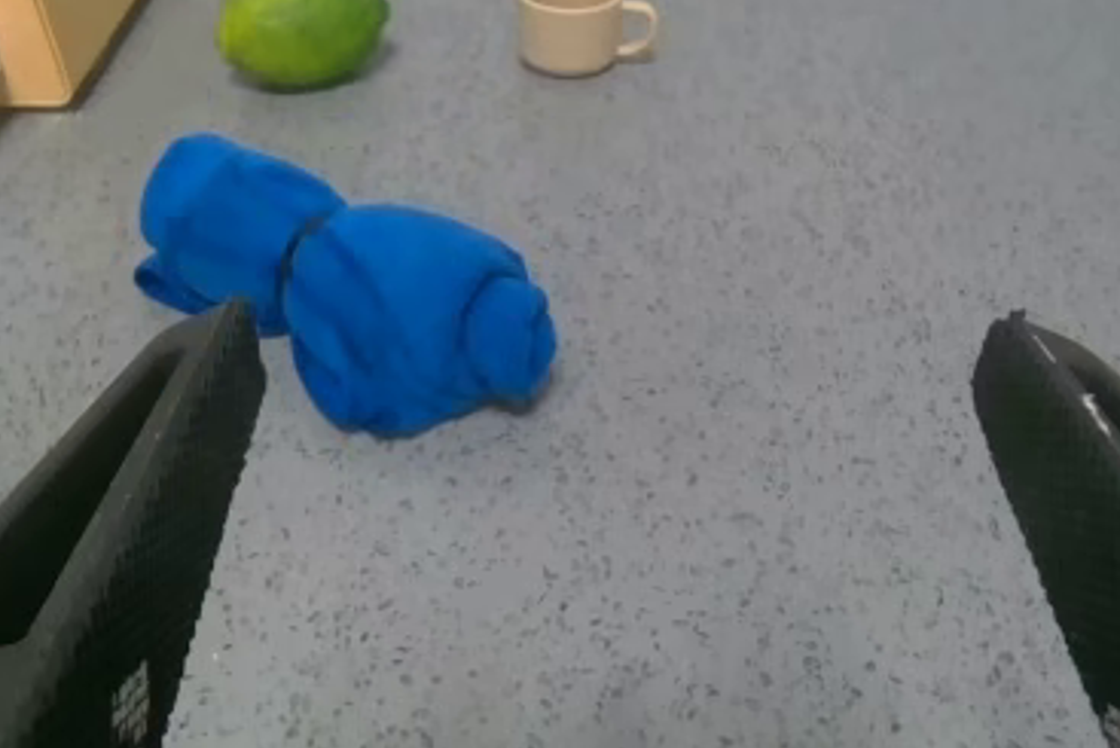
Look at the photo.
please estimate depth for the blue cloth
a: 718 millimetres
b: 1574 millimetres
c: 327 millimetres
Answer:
c
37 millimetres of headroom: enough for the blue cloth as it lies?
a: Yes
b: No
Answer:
b
